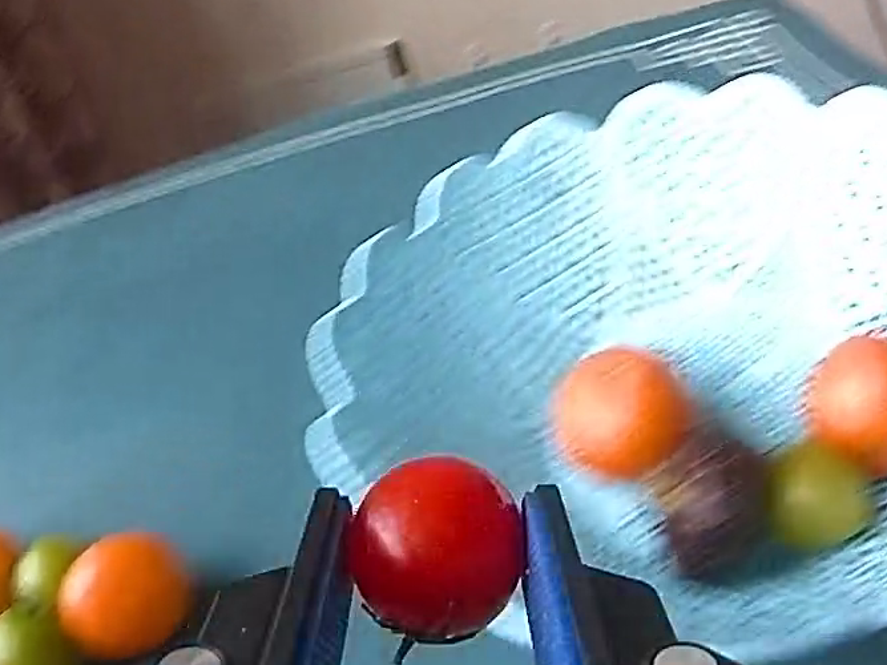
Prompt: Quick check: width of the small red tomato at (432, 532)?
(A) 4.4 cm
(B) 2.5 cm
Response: B

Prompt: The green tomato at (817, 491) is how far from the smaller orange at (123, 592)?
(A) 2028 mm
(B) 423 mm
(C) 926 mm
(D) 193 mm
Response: D

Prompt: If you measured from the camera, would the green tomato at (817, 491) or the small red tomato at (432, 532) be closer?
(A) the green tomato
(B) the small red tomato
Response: B

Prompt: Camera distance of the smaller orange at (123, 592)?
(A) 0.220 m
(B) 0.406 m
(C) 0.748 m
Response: A

